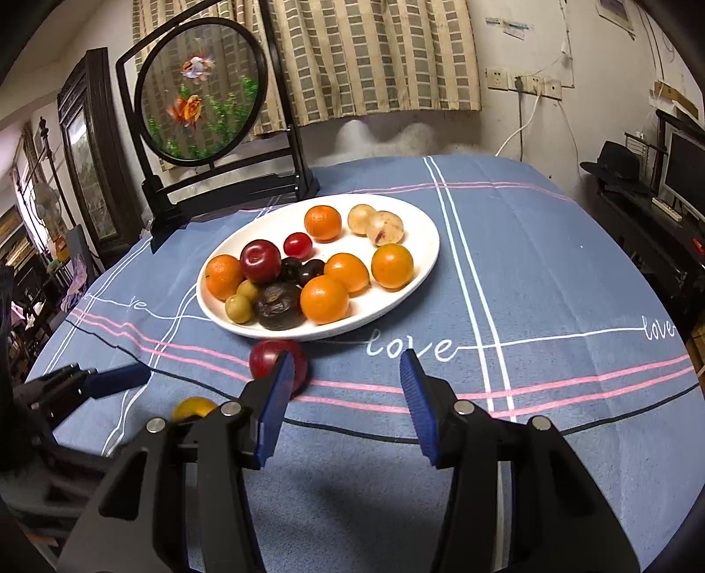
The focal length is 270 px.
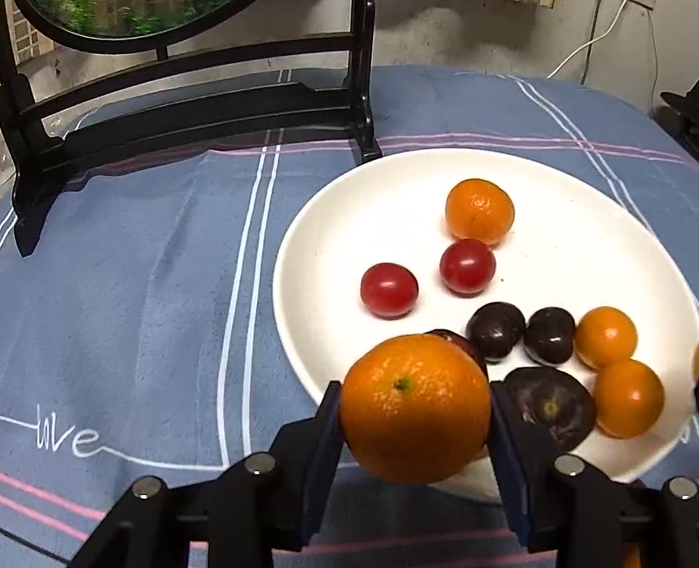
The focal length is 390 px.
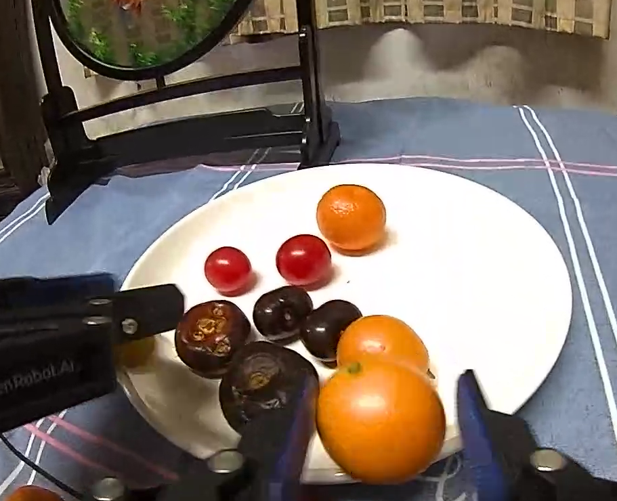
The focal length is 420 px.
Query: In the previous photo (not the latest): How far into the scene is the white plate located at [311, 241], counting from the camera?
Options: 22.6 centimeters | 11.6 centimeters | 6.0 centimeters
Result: 22.6 centimeters
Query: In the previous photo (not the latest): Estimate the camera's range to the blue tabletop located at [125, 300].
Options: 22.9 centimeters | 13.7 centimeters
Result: 22.9 centimeters
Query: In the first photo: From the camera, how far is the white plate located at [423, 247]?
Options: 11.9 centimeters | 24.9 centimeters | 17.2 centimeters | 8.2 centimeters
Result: 24.9 centimeters
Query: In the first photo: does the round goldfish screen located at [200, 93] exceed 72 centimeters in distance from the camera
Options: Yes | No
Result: No
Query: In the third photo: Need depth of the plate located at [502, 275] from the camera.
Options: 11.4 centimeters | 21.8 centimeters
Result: 21.8 centimeters
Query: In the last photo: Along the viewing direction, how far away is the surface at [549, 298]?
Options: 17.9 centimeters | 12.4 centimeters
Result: 17.9 centimeters
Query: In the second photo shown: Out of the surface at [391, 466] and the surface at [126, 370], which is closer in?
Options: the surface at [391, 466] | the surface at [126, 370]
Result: the surface at [391, 466]
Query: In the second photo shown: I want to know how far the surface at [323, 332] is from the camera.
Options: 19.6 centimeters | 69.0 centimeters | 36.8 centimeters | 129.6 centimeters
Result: 19.6 centimeters
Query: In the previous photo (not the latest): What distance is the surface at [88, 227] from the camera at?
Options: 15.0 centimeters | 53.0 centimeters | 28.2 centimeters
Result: 28.2 centimeters
